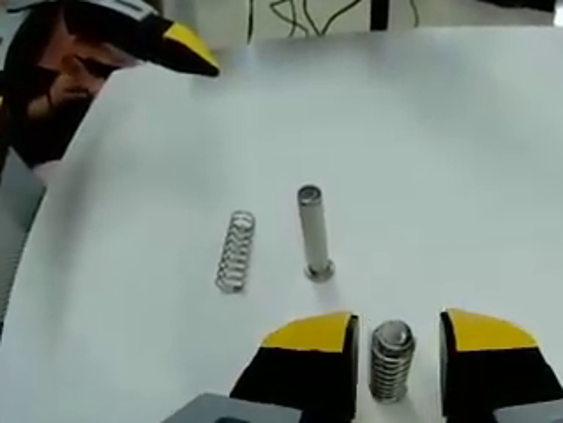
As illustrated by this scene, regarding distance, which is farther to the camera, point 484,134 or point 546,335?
point 484,134

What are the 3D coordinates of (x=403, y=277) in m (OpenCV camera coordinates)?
(0.066, 0.038, 0.200)

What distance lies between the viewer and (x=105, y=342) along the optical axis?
190mm

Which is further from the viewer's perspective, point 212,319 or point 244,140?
point 244,140

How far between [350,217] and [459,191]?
3.24 inches

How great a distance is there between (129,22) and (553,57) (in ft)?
1.902

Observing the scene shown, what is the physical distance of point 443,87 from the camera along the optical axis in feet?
1.216

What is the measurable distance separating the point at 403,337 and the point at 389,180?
167 mm

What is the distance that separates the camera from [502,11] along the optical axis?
331.4 cm

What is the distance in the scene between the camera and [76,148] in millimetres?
357

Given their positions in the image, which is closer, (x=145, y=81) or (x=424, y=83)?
(x=424, y=83)

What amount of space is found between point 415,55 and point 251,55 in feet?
0.759

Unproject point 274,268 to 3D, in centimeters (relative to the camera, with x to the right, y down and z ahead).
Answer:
(-0.5, 3.3, 21.9)

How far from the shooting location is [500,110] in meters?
0.322

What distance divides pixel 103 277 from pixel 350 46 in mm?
445

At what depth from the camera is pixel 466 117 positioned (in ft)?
1.044

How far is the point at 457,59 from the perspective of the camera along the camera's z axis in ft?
1.426

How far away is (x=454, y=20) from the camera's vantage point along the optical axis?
3.047 m

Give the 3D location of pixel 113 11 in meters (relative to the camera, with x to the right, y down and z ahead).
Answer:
(-0.118, -0.119, 0.202)

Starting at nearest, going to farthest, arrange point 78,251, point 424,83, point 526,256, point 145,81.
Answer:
point 526,256
point 78,251
point 424,83
point 145,81

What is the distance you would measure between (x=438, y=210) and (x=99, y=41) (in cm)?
26.3

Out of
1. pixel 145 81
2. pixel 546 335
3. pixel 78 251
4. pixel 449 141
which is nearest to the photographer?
pixel 546 335

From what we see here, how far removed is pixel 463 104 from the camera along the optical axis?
0.337 meters
